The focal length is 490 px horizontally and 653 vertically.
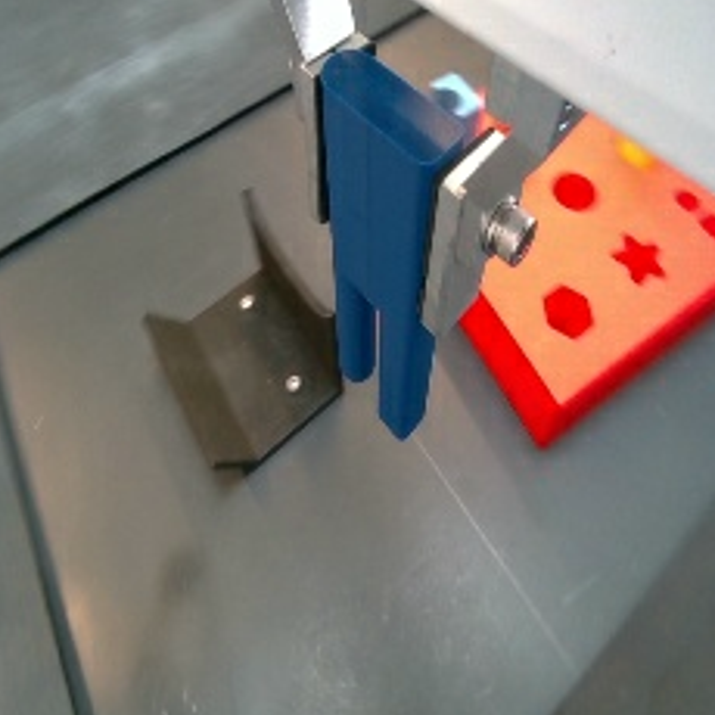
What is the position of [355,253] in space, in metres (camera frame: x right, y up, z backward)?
(0.000, 0.023, -0.143)

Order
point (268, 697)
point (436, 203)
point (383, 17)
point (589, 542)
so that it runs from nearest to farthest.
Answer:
point (436, 203), point (268, 697), point (589, 542), point (383, 17)

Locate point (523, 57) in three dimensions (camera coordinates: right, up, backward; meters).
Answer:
(0.025, 0.034, -0.073)

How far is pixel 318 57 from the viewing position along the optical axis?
0.414ft

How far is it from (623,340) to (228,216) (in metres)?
0.349

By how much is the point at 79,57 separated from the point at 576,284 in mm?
484

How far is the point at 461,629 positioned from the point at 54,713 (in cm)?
24.1

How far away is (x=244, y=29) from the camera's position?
0.525 meters

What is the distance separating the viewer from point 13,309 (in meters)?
0.432

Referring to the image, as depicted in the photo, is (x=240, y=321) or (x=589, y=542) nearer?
(x=589, y=542)

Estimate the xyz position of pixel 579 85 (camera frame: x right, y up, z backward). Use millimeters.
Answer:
(32, 29, -68)

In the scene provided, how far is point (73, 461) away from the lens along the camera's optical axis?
0.365 m

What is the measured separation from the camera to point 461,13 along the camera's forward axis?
79 millimetres

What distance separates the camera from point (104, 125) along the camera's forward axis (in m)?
0.480

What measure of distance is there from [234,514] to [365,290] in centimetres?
23.5

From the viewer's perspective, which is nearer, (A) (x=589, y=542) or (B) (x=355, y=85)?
(B) (x=355, y=85)

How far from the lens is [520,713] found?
0.929ft

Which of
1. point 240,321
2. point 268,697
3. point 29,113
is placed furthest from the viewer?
point 29,113

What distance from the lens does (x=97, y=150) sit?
47.9 cm

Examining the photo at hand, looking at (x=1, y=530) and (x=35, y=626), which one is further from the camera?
(x=1, y=530)

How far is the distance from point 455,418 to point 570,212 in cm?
15.4

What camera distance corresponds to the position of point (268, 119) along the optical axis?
53.0 cm
